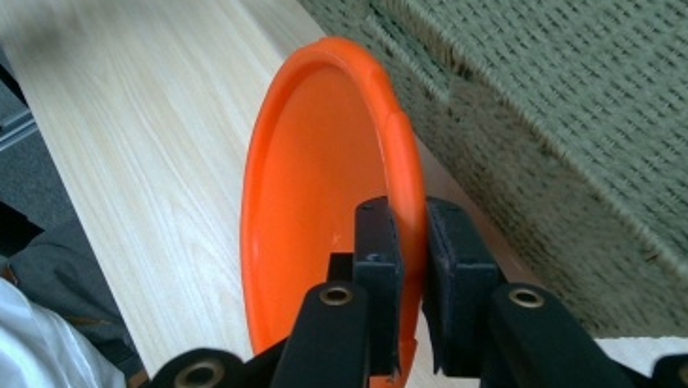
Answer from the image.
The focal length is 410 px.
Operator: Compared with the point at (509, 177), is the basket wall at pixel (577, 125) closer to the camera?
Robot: No
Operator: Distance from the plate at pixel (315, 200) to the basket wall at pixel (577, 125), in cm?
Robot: 20.1
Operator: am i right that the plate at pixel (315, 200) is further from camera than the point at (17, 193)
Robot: No
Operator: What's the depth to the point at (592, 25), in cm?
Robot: 30.5
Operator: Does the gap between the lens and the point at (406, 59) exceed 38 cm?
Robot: No
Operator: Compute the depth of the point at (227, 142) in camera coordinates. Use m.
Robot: 0.332
